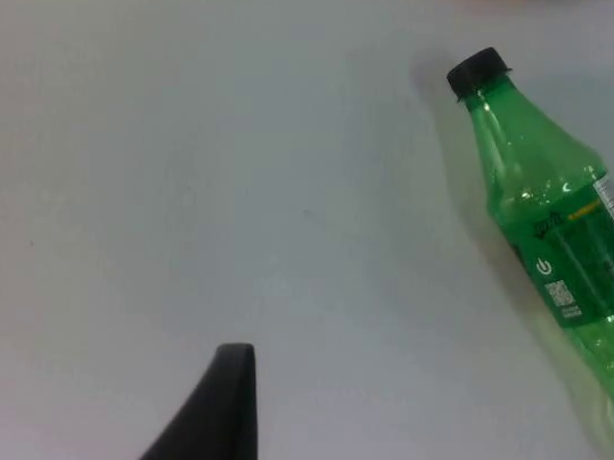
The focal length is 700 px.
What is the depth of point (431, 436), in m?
0.367
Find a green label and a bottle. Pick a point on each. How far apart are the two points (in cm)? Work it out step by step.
Green label: at (575, 254), depth ≈ 34.0 cm
Bottle: at (556, 204), depth ≈ 34.4 cm
Difference across the image ≈ 2.5 cm
Depth difference = 34.4 − 34.0 = 0.4 cm
Distance = √(difference across the image² + depth difference²) = √(2.5² + 0.4²) = 2.5 cm
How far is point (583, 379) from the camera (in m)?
0.386
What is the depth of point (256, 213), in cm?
37.7
